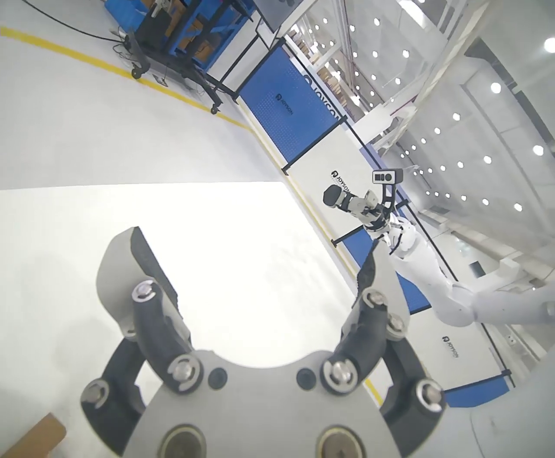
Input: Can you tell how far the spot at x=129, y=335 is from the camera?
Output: Approximately 0.08 meters
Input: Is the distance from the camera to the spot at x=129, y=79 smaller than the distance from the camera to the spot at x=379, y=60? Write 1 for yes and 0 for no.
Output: 1
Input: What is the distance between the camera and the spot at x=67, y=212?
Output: Approximately 0.21 meters
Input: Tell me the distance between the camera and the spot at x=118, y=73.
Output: Approximately 1.44 meters
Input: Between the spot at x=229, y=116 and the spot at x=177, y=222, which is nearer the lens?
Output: The spot at x=177, y=222
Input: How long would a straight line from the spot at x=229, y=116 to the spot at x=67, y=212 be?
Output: Approximately 3.07 meters
